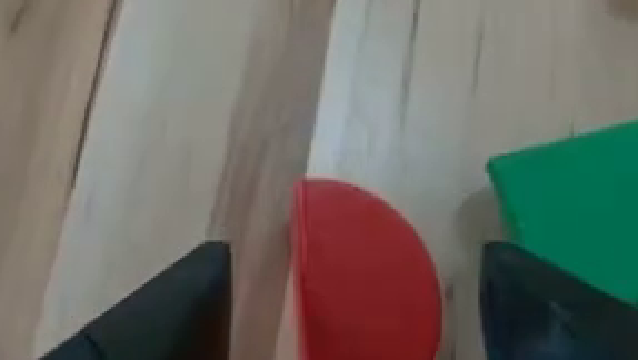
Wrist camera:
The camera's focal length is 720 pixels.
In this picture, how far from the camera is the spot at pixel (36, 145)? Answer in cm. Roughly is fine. 14
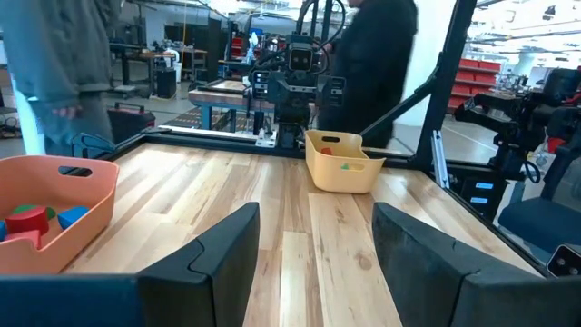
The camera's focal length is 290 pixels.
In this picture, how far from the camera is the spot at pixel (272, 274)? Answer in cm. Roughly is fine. 35
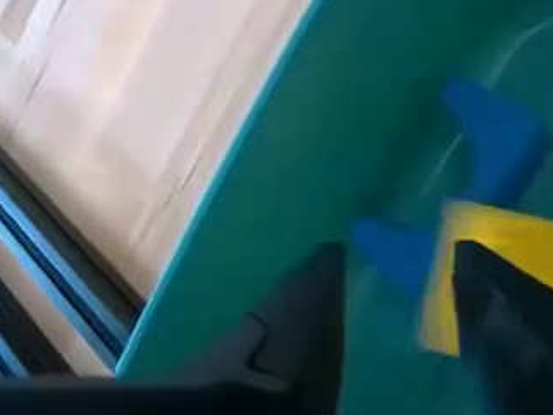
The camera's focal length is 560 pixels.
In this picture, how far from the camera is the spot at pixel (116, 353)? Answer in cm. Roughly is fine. 25
